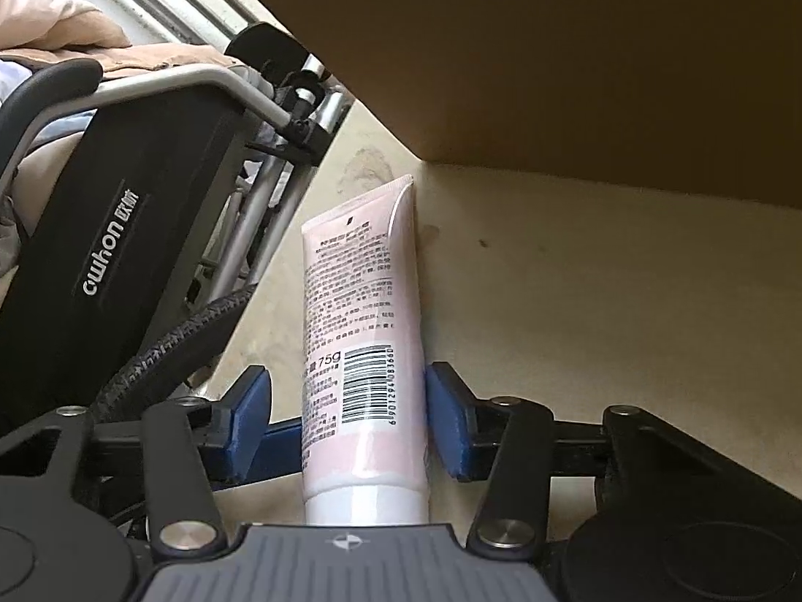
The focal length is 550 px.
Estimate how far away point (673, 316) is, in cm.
12.8
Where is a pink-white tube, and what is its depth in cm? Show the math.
Pixel: (361, 336)
Edges: (305, 353), (421, 349)
Size in pixels = √((421 − 305)² + (353 − 349)²) = 116 px
Actual size ≈ 3.0 cm
Distance = focal length × actual size / size in pixels = 550 × 3.0 / 116 = 14.2 cm
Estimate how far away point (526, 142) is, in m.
0.164
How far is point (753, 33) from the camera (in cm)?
7.8
